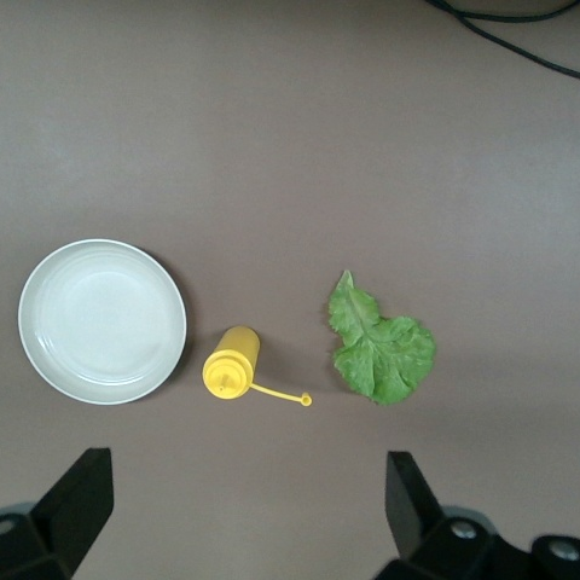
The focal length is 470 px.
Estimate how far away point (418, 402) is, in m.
0.591
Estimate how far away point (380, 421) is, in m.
0.594
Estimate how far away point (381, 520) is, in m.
0.610
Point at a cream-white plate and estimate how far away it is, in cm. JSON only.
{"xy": [103, 326], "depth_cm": 57.1}
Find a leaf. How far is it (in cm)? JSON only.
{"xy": [384, 357], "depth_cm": 56.0}
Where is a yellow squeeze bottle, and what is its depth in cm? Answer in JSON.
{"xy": [228, 367], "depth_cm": 42.3}
